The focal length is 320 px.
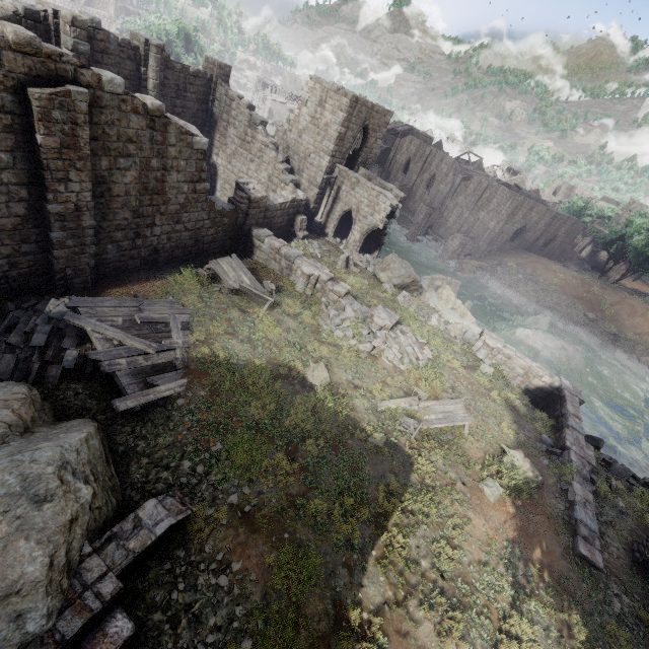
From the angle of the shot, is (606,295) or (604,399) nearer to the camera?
(604,399)

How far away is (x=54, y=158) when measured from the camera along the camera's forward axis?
31.1 feet

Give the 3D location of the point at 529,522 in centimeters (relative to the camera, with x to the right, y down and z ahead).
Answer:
(658, 635, 1040)

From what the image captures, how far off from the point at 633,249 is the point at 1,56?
56248 mm

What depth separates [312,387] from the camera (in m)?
12.2

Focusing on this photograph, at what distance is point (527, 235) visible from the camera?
45.6m

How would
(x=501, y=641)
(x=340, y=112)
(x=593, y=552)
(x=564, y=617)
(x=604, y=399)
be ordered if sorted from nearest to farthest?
(x=501, y=641) < (x=564, y=617) < (x=593, y=552) < (x=340, y=112) < (x=604, y=399)

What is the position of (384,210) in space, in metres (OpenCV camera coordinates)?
(4.45, -8.42, 23.94)

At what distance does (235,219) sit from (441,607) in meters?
17.8

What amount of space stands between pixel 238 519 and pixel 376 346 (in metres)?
9.53

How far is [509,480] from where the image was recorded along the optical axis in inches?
429

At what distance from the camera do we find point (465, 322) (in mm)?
22562

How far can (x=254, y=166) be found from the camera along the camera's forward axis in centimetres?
2283

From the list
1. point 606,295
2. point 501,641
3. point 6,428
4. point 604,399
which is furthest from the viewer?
point 606,295

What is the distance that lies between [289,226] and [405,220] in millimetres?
35973

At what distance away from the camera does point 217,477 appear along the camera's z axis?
8.24 m

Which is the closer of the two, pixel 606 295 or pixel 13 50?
pixel 13 50

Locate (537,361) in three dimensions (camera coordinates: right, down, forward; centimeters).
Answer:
(1857, 322, 2823)

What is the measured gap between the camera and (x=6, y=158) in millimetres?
8961

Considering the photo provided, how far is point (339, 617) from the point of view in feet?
22.9

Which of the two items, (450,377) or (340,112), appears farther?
(340,112)

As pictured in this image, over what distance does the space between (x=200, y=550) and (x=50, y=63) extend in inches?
502

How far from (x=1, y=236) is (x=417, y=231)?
4890 centimetres
